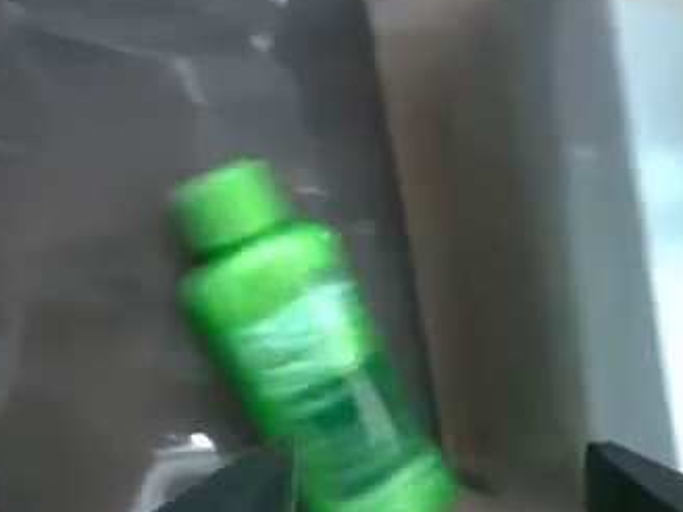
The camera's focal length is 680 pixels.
How far is the bright green mini bottle seen at [313, 419] laterally from where the fingertips are in m?
left by 0.026 m

How far must I push the gripper forward so the fingertips line up with the bright green mini bottle seen at [313, 419] in m?
around 0.045 m

